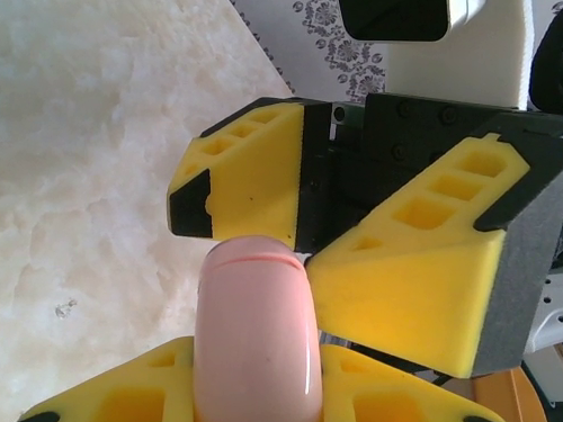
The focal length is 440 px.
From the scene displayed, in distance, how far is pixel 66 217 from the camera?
257 mm

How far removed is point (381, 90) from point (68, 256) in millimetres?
521

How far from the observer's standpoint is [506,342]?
0.106m

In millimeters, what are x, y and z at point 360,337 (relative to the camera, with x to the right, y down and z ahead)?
(17, 27, 96)

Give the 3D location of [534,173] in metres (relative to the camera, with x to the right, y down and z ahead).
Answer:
(0.055, -0.008, 0.099)

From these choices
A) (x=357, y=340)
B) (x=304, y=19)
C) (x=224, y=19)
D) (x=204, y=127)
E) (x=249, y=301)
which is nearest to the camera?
(x=249, y=301)

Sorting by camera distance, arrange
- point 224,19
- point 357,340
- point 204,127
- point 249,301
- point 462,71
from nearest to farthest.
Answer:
1. point 249,301
2. point 357,340
3. point 462,71
4. point 204,127
5. point 224,19

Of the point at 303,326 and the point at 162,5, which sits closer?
the point at 303,326

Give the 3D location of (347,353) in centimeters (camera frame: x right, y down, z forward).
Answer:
(1.2, 2.6, 8.2)

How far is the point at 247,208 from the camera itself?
0.153 metres

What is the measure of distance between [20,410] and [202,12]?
41.8cm

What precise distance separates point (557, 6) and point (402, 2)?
51.1 centimetres

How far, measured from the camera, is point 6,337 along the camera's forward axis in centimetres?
20.8

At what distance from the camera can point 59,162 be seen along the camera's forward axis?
0.266 metres

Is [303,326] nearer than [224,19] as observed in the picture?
Yes

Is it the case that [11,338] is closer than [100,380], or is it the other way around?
[100,380]

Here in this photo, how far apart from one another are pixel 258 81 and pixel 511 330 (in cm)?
46.3

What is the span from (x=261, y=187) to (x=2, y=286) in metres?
0.153

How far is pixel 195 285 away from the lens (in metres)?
0.323

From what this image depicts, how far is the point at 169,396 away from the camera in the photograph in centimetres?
6.7

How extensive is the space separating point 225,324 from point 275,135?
0.095 m

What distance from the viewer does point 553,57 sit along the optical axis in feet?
0.615

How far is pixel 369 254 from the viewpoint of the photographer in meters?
0.091
